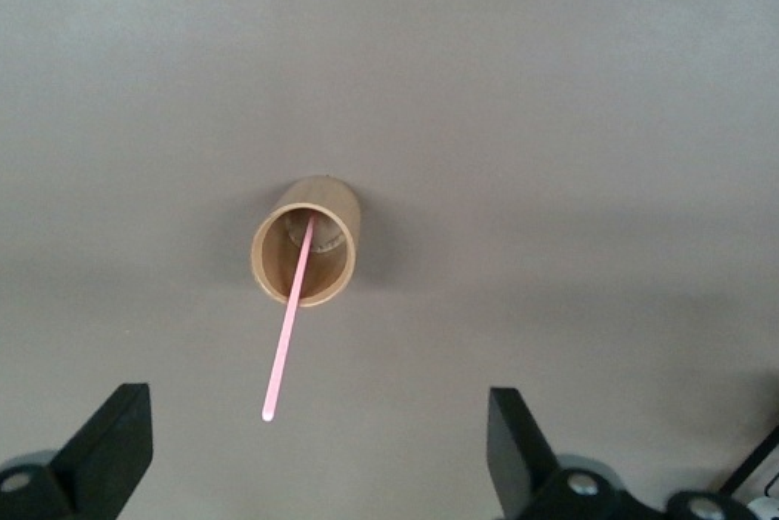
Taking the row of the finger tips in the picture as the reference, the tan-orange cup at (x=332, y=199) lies above it.
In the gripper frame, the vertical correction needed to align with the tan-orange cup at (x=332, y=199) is 0.018 meters up.
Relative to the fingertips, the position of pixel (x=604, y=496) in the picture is lower.
